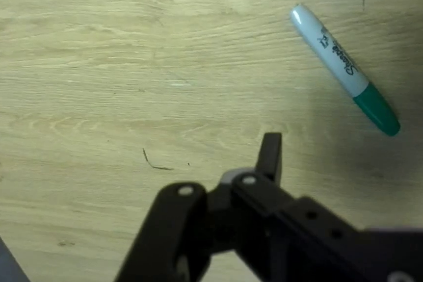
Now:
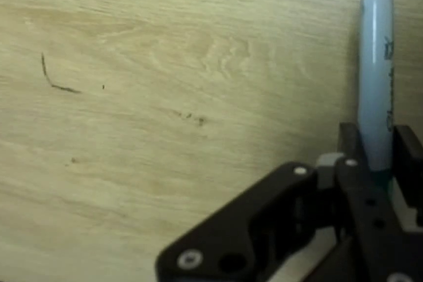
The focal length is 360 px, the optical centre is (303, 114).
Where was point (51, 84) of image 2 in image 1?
[152, 166]
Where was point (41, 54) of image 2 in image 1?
[142, 148]
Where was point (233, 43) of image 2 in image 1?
[274, 125]
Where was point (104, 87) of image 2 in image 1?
[189, 164]
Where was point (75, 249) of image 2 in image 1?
hidden
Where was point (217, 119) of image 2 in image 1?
hidden
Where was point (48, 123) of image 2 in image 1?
[154, 191]
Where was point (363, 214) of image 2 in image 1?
on the gripper
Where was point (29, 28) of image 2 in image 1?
[131, 133]
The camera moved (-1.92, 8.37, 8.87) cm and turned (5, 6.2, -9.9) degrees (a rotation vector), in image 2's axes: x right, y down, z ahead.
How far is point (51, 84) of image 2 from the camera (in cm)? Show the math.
In image 1: (152, 166)
Lens distortion: small
With the camera's turn undone = (152, 166) rotated by (-5, -6.2, 9.9) degrees = (91, 170)
Parallax in y = 170 − 84 = 86 px
Pixels from centre = 170 − 114 = 56 px
Depth = (focal length × move down − pixels from centre × move ahead) ÷ parallax = (360 × 8.37 − 56 × 8.87) ÷ 86 = (3013.2 − 496.72) ÷ 86 = 2516.48 ÷ 86 = 29.3 cm
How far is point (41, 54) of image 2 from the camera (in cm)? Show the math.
In image 1: (142, 148)
Lens distortion: small
With the camera's turn undone = (142, 148) rotated by (-5, -6.2, 9.9) degrees = (84, 149)
Parallax in y = 149 − 54 = 95 px
Pixels from centre = 149 − 114 = 35 px
Depth = (focal length × move down − pixels from centre × move ahead) ÷ parallax = (360 × 8.37 − 35 × 8.87) ÷ 95 = (3013.2 − 310.45) ÷ 95 = 2702.75 ÷ 95 = 28.4 cm
